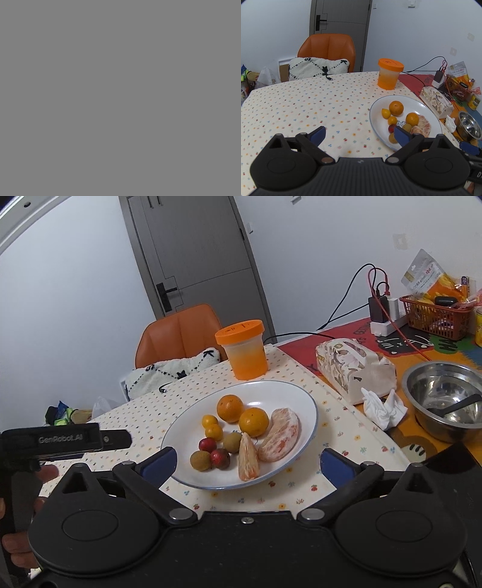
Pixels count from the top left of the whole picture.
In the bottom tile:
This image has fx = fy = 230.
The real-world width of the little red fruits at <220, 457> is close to 2.2 centimetres.
